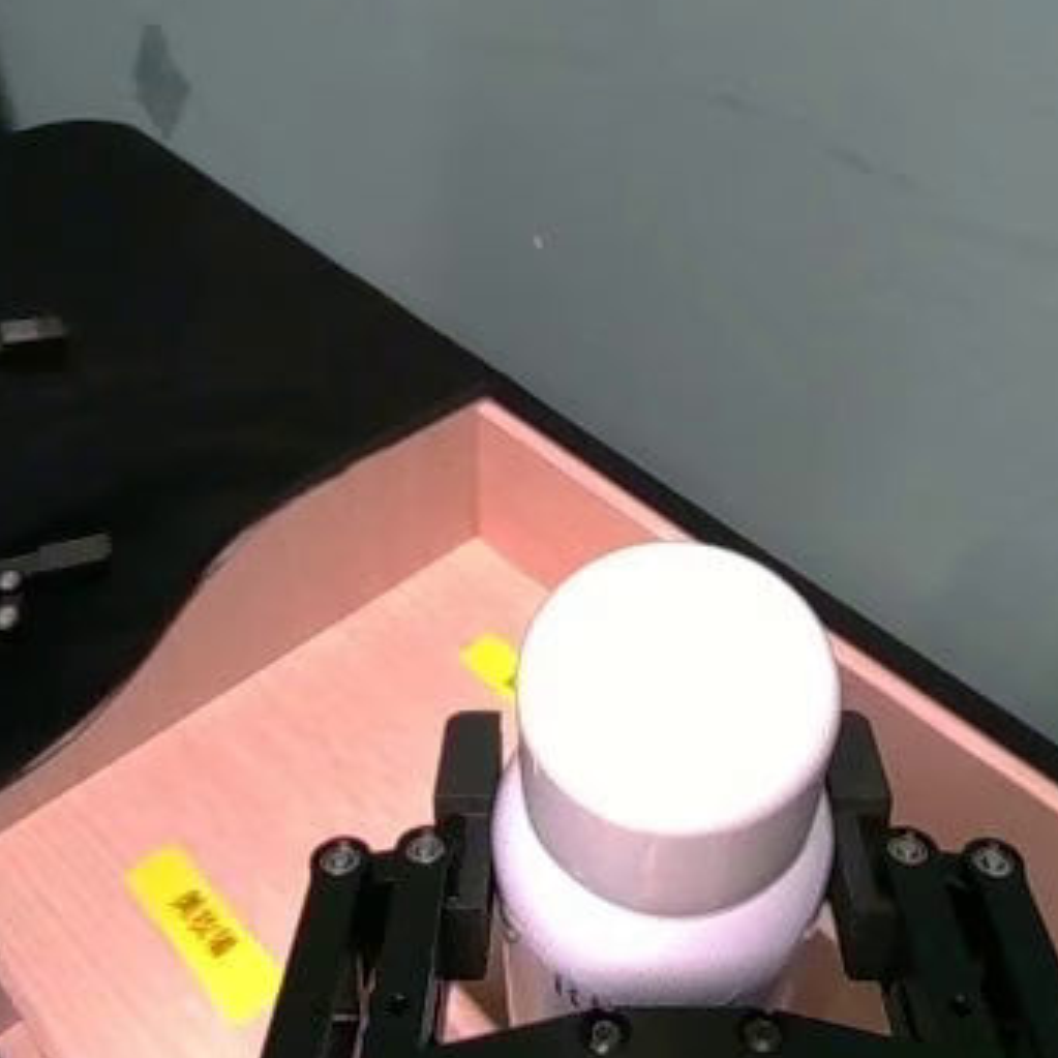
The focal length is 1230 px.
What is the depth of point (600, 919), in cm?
13.1
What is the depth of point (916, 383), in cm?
43.4
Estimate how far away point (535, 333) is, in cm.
58.2
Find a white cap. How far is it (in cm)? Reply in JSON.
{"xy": [681, 699], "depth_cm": 12.5}
